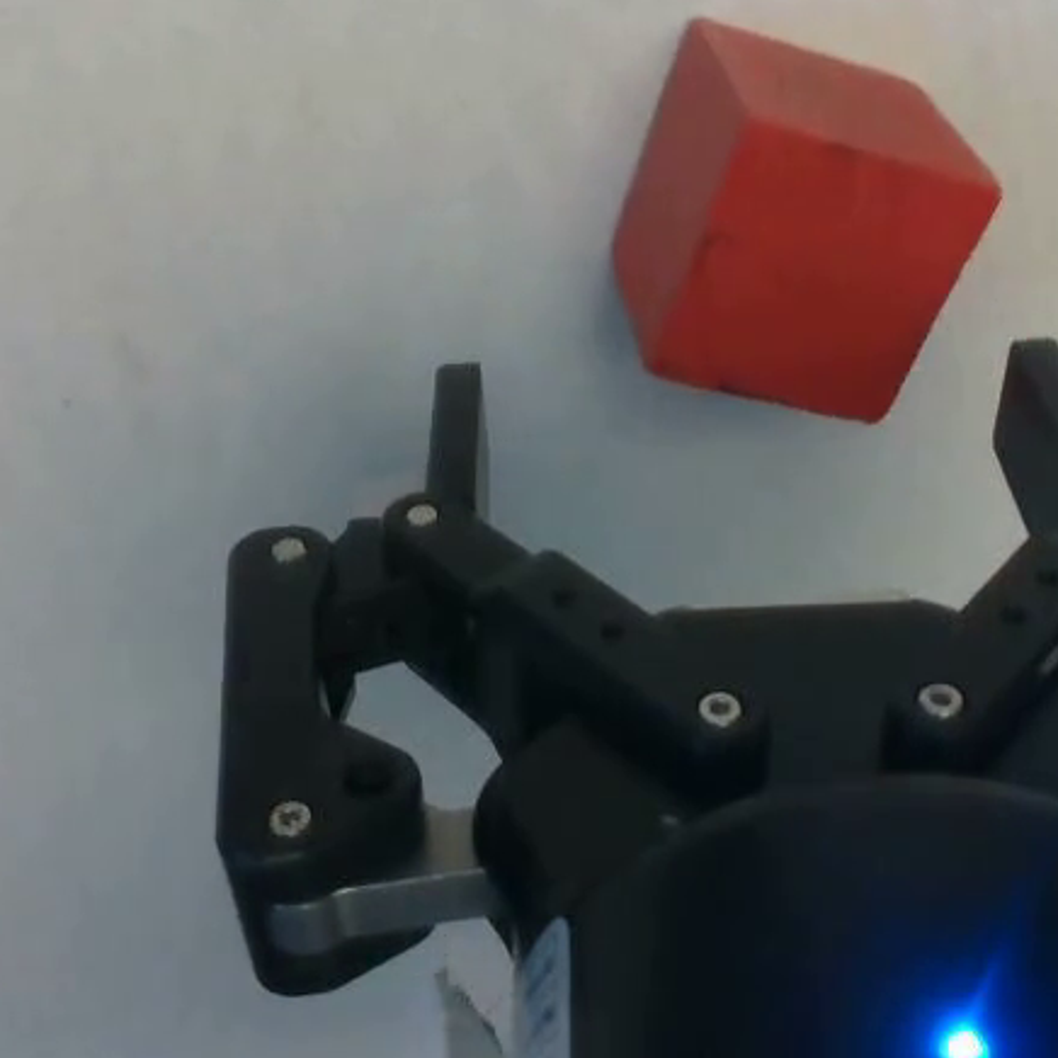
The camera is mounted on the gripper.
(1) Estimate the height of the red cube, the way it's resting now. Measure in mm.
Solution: 52 mm
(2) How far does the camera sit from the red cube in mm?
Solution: 245 mm
